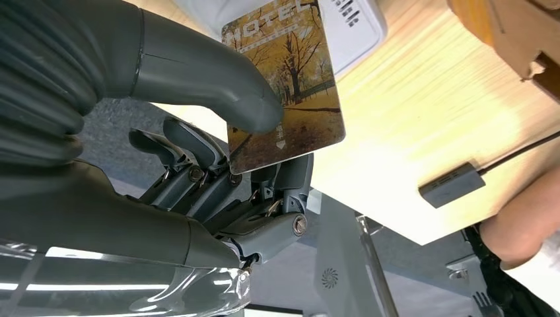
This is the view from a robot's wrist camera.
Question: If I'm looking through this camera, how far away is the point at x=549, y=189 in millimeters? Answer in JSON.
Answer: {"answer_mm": 383}

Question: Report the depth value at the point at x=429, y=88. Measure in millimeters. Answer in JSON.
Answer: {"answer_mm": 256}

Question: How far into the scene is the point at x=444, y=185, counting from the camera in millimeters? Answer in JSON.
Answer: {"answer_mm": 357}

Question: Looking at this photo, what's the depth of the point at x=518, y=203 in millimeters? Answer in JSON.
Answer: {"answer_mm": 423}

